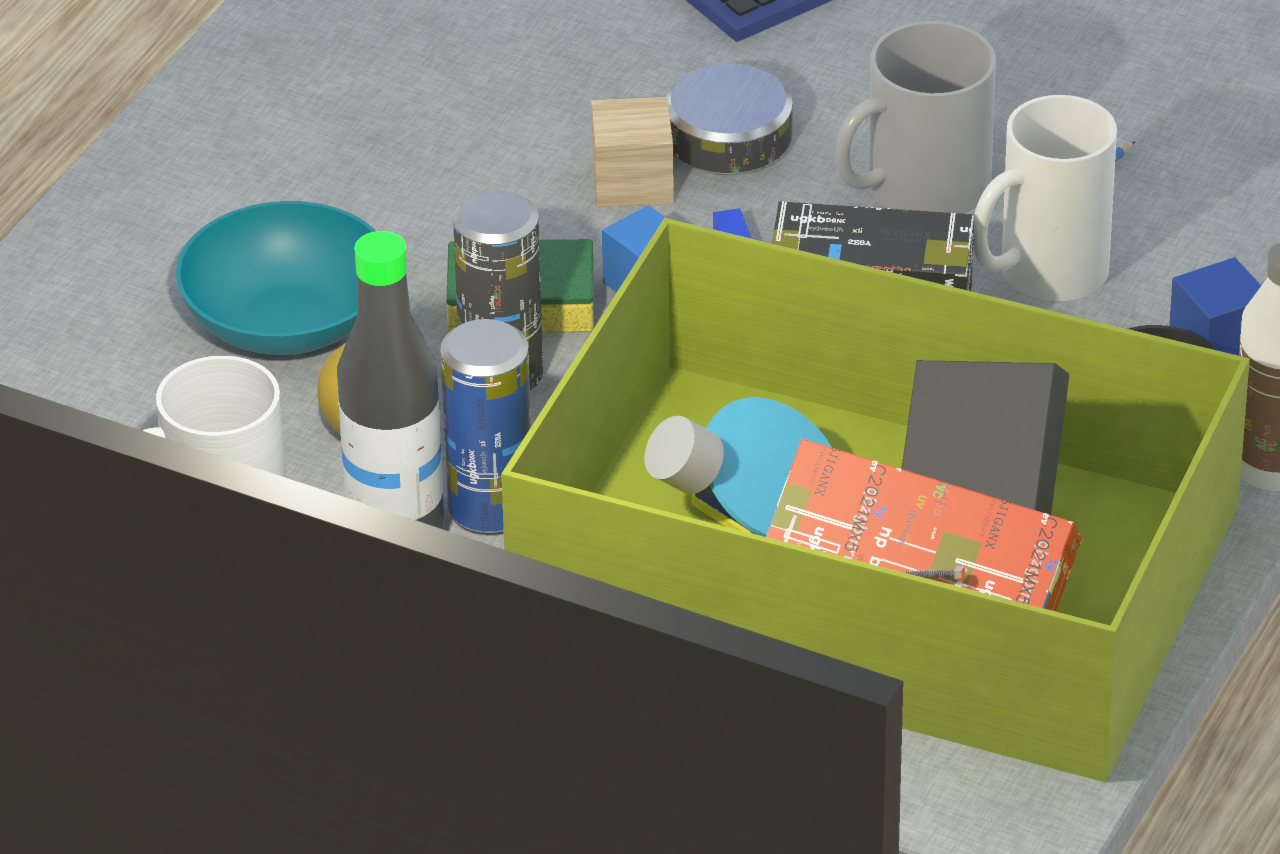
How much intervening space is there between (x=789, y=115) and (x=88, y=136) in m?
1.207

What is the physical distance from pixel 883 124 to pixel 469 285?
32.9cm

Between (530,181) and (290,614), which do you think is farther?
(530,181)

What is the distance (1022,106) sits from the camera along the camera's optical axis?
3513 millimetres

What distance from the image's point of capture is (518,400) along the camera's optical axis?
10.879 feet

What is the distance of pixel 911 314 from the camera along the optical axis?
3.387 meters

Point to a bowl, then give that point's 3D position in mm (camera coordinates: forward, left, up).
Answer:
(274, 276), at (3564, 237, 98)

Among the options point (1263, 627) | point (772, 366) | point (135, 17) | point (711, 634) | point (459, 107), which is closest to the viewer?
point (711, 634)

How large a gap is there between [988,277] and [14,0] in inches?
60.60

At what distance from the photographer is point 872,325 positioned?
3.405 m

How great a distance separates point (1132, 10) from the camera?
378.1 centimetres

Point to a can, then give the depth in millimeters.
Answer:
(729,119), 3636 millimeters

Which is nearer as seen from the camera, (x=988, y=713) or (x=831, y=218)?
(x=988, y=713)

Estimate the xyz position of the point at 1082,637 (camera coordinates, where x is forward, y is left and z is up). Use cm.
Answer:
(314.1, -25.3, -12.0)

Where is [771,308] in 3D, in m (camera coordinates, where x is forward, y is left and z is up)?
(3.428, -0.082, 0.074)

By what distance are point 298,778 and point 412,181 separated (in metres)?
0.816

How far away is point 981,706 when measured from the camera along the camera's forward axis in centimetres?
320.7

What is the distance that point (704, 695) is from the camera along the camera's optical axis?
2722 mm

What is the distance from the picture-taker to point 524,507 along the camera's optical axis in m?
3.249
